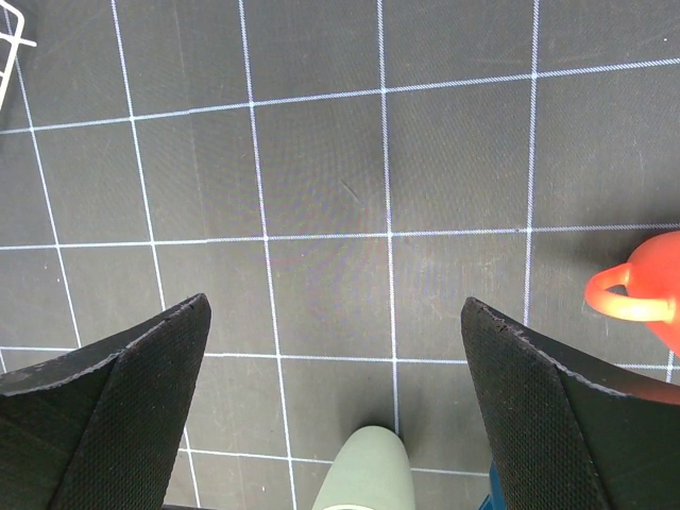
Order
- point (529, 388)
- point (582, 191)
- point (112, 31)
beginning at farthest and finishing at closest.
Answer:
point (112, 31), point (582, 191), point (529, 388)

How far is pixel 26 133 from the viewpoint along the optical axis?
37.3cm

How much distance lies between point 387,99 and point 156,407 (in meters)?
0.266

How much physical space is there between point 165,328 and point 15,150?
0.385 meters

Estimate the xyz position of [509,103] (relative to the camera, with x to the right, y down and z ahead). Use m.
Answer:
(0.119, -0.107, 0.292)

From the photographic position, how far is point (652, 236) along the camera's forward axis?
29.3 cm

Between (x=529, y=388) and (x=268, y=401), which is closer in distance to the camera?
(x=529, y=388)

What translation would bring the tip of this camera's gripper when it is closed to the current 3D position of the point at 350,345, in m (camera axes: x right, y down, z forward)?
(0.010, 0.061, 0.210)

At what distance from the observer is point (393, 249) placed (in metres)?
0.332

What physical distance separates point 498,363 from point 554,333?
0.243 m

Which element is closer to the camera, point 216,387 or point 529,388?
point 529,388

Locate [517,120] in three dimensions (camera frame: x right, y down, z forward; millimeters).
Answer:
(125, -95, 293)

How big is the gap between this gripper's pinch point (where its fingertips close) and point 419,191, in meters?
0.192

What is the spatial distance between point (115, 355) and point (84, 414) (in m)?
0.015

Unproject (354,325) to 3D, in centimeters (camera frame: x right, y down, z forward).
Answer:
(1.1, 6.0, 35.4)

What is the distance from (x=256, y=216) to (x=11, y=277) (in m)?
0.276

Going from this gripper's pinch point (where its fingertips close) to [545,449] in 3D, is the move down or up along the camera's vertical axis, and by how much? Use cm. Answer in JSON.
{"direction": "down", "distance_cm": 2.4}

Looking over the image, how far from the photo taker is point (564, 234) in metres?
0.304

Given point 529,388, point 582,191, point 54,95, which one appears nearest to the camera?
point 529,388

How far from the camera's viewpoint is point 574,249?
30.5 cm

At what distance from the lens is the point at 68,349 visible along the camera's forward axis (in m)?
0.422

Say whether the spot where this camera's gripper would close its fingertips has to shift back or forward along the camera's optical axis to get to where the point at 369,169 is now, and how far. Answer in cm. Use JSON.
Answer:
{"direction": "forward", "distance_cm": 17.2}

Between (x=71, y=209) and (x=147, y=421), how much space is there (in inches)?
14.00

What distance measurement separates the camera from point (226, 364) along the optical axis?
38.8 centimetres

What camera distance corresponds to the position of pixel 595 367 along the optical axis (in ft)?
0.281

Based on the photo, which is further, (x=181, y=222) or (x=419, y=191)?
(x=181, y=222)

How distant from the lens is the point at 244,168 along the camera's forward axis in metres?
0.341
